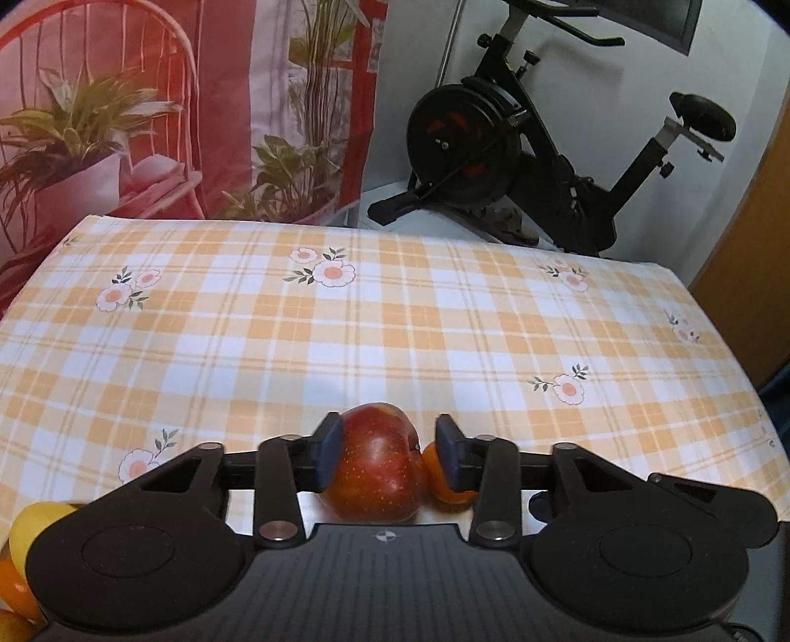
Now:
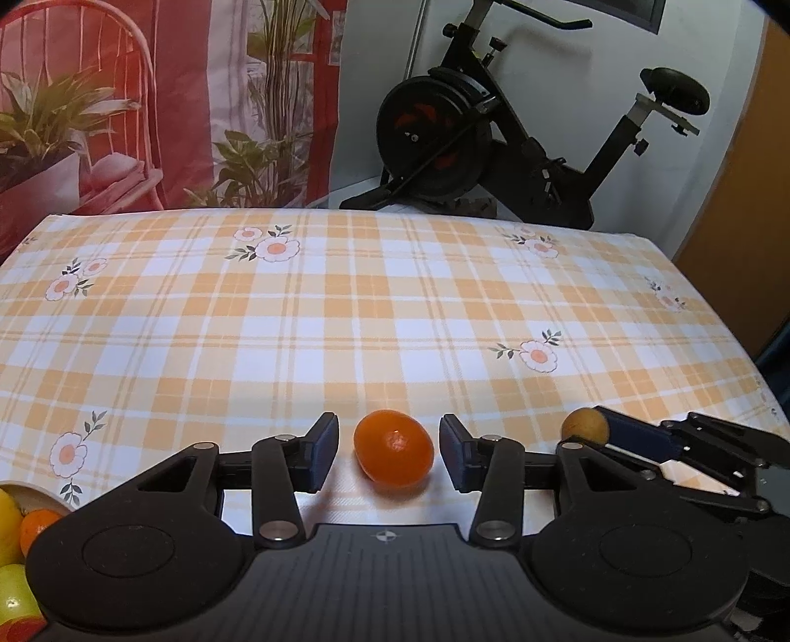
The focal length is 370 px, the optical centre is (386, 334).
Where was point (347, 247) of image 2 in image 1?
[399, 275]
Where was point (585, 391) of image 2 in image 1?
[606, 422]
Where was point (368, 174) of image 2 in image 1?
[395, 177]
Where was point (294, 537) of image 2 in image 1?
on the gripper
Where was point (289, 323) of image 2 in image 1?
[352, 351]
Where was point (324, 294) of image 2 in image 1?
[382, 322]
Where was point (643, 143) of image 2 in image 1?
[669, 167]
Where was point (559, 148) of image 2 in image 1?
[585, 162]
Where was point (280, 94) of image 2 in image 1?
[319, 100]
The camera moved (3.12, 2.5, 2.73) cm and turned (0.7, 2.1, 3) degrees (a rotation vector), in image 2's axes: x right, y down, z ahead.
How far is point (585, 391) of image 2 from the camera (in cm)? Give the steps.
Same point in image 1: (606, 422)
Lens distortion: too large to triangulate
Estimated depth ≈ 23.2 cm
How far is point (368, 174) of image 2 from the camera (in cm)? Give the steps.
Same point in image 1: (395, 177)
Lens distortion: too large to triangulate
Estimated depth ≈ 148.3 cm
